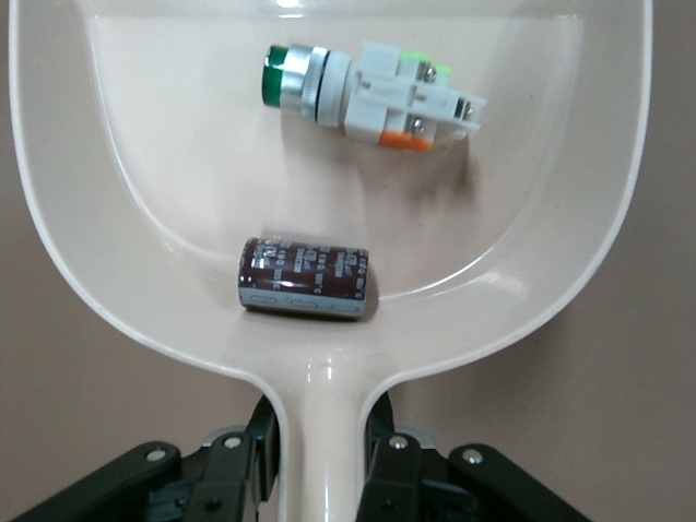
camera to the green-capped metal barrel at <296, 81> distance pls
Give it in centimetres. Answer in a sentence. Relative to the camera, the green-capped metal barrel at <296, 81> sits at a depth of 18 cm.
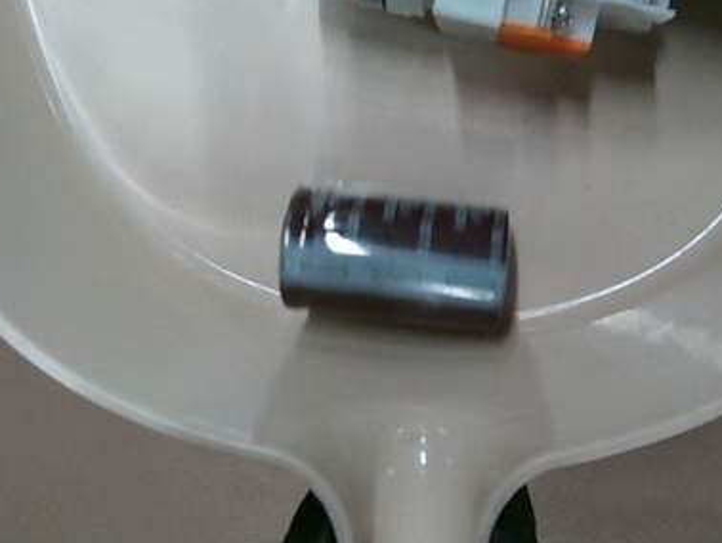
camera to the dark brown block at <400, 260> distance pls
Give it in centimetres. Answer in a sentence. Relative to the camera, the dark brown block at <400, 260> sits at a depth of 18 cm.
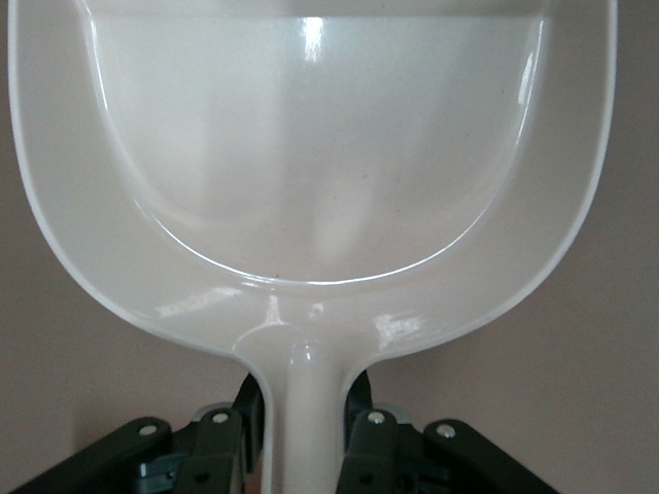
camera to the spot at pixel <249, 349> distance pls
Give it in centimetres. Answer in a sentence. Relative to the camera, the spot at pixel <249, 349> sits at a depth of 15 cm.
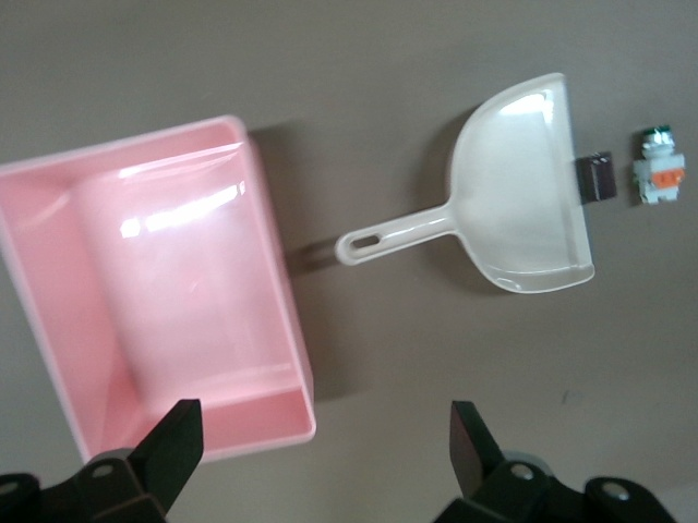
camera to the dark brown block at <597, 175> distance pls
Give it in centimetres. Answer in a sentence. Relative to the camera, the dark brown block at <597, 175> sits at a depth of 48 cm.
